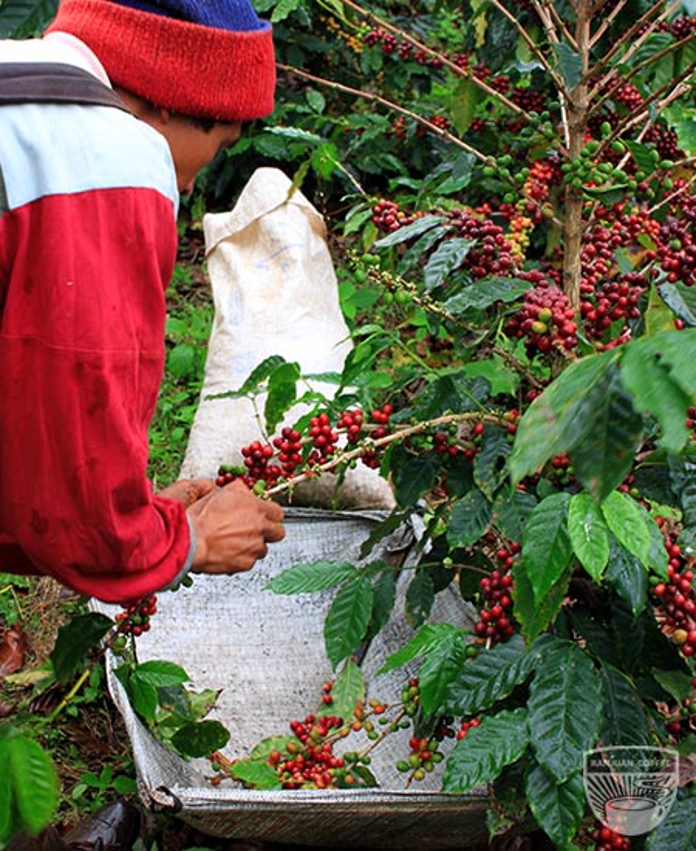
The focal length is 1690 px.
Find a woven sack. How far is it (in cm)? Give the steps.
Position in the image: (271, 324)
Endpoints: (259, 169), (296, 503)
Span in the image = sqrt((296 - 259)^2 + (503 - 169)^2) = 336 px
Real span ≈ 62.3 cm
Depth = focal length * real span / span in the image = 1690 * 62.3 / 336 = 313.4 cm
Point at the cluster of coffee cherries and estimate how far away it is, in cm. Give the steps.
Position in the image: (305, 449)
Endpoints: (215, 480), (392, 412)
Span in the image = sqrt((392 - 215)^2 + (480 - 412)^2) = 190 px
Real span ≈ 23.0 cm
Depth = focal length * real span / span in the image = 1690 * 23.0 / 190 = 204.6 cm
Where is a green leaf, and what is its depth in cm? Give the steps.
Position in the image: (563, 707)
Endpoints: (562, 782), (566, 641)
Span in the image = sqrt((566 - 562)^2 + (782 - 641)^2) = 141 px
Real span ≈ 15.7 cm
Depth = focal length * real span / span in the image = 1690 * 15.7 / 141 = 188.2 cm
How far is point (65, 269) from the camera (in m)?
1.630
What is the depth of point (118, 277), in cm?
167.3
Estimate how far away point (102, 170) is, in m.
1.657
